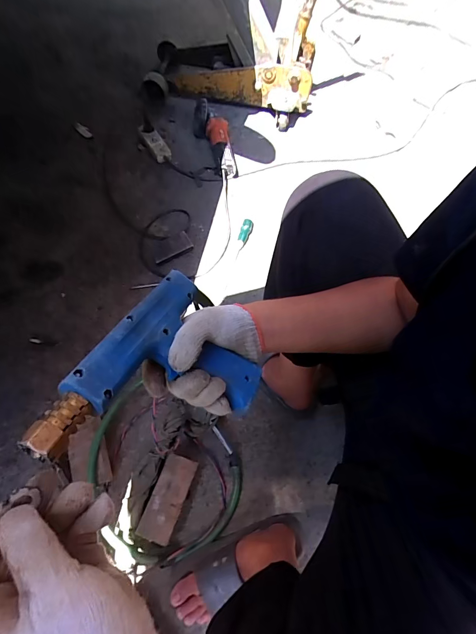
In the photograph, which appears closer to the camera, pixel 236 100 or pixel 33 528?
pixel 33 528

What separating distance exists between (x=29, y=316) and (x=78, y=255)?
0.205 meters

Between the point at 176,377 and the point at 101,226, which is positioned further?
the point at 101,226

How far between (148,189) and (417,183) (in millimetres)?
995

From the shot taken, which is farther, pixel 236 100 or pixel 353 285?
pixel 236 100

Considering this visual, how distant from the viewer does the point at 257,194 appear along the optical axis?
104.5cm

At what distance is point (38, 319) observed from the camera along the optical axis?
2.747 ft

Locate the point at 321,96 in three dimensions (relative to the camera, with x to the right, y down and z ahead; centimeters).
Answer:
(30.6, -81.2, 117.6)

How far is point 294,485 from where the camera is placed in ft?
2.331

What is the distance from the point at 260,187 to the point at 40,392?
2.868 feet

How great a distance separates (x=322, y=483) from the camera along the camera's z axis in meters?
0.716

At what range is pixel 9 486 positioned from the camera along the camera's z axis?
2.217 feet

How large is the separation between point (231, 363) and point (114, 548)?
21.11 inches

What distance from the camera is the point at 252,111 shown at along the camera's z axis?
1156mm

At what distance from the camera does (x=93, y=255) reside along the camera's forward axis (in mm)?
881

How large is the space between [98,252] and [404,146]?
110.7cm

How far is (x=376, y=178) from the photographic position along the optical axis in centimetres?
116.7

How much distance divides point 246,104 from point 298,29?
26.5 cm

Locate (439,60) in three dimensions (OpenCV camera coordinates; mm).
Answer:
(790, -1005, 1251)

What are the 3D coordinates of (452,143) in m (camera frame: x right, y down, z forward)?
(0.814, -0.659, 1.216)

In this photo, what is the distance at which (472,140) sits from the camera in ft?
4.049

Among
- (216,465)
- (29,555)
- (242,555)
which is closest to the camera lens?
(29,555)

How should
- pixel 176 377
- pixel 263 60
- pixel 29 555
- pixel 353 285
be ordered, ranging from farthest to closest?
pixel 263 60
pixel 353 285
pixel 176 377
pixel 29 555
